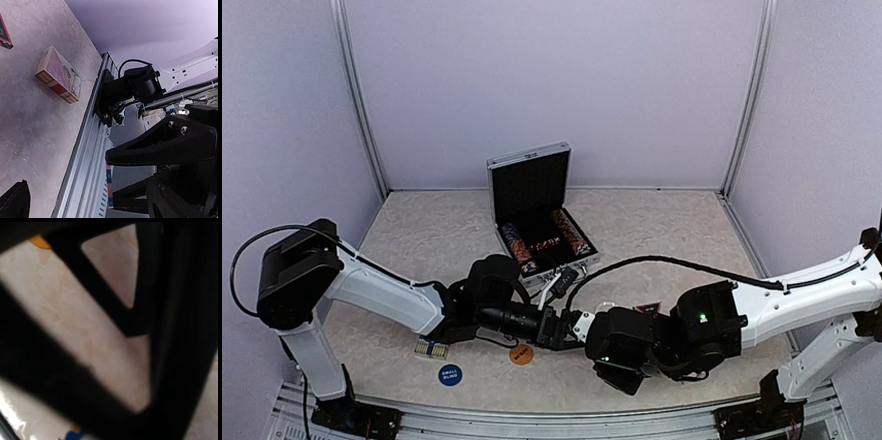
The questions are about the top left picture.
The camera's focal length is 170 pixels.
Q: What forward advance puts the fingertips level with the red deck located at (59, 74) in inches? A rough figure will do. Number only.
A: 8
Q: To aim at the red deck located at (59, 74), must I shift up or down in what my camera sees?
A: up
Q: The red deck located at (59, 74) on the left side of the tool?
A: Yes
